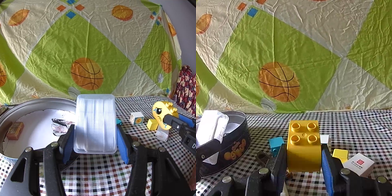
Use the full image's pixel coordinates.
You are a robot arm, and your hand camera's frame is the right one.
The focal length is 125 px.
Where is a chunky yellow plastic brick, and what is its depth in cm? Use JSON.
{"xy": [304, 148], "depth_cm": 10.9}
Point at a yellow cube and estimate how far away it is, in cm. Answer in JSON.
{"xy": [340, 154], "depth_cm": 21.5}
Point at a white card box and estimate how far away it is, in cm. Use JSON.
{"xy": [360, 163], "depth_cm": 18.7}
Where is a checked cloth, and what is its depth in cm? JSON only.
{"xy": [383, 138], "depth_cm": 28.7}
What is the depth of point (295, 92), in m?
0.458
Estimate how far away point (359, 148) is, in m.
0.266
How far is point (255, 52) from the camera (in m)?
0.395
